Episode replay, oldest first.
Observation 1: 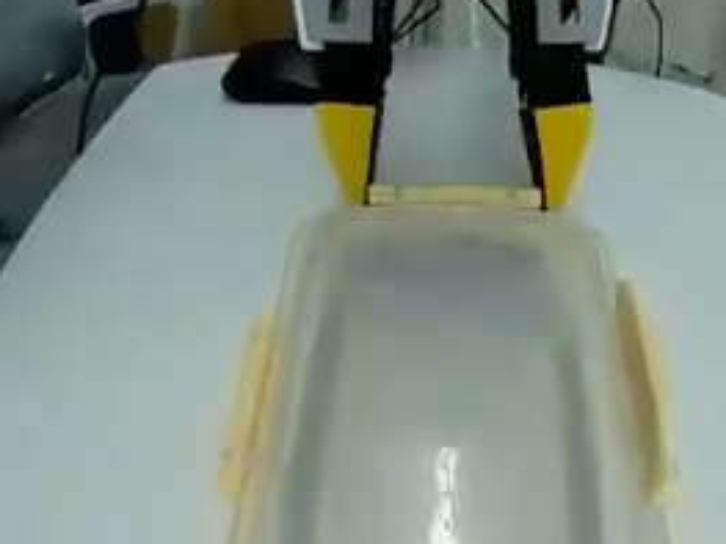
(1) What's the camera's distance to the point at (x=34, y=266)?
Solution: About 314 mm.
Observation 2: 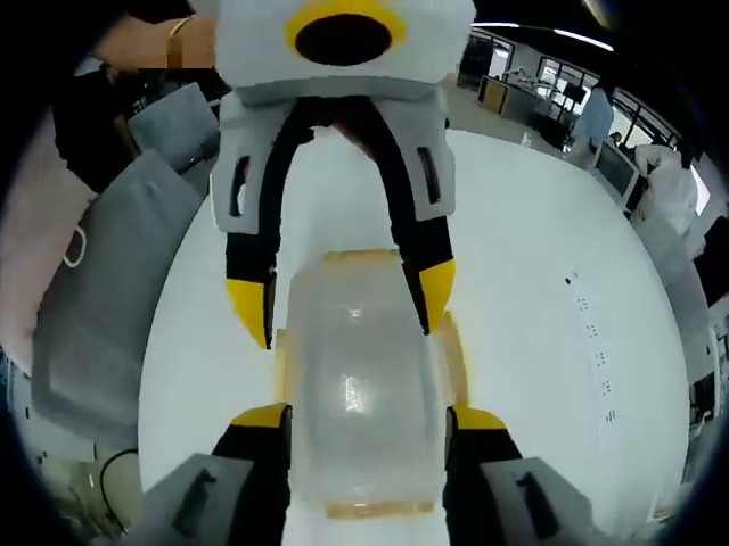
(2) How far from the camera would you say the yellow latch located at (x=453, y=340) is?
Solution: 221 mm, roughly.
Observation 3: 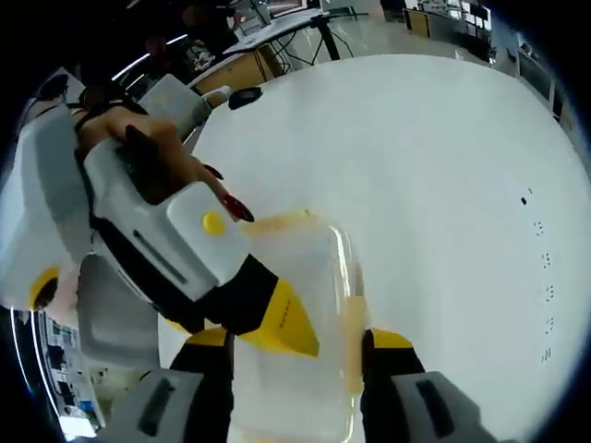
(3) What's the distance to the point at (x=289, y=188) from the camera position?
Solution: Roughly 240 mm.
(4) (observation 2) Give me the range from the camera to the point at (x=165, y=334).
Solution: I'd estimate 219 mm.
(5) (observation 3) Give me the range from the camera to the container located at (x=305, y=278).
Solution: Looks like 191 mm.
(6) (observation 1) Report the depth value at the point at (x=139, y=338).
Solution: The camera is 261 mm from the point at (x=139, y=338).
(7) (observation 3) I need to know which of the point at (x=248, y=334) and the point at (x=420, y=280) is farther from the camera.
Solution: The point at (x=420, y=280) is the farther one.
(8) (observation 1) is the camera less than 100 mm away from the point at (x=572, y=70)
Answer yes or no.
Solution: no
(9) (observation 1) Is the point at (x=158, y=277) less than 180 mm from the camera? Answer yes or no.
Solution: no
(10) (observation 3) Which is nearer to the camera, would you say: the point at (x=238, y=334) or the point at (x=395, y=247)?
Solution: It looks like the point at (x=238, y=334) is nearer.
